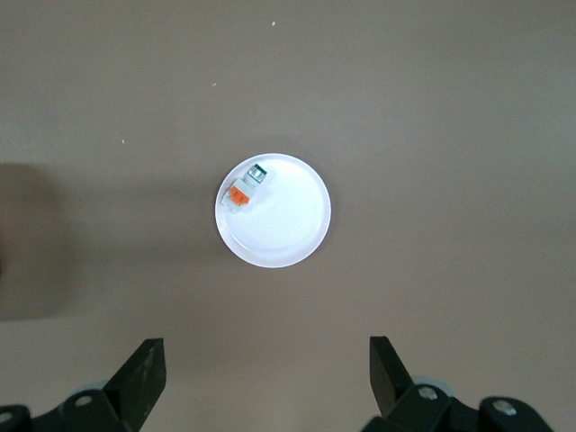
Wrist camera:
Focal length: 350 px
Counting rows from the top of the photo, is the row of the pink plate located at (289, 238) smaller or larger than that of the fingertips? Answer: smaller
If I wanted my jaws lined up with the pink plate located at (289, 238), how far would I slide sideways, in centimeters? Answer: 1.4 cm right
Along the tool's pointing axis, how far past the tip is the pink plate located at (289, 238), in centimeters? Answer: approximately 41.5 cm
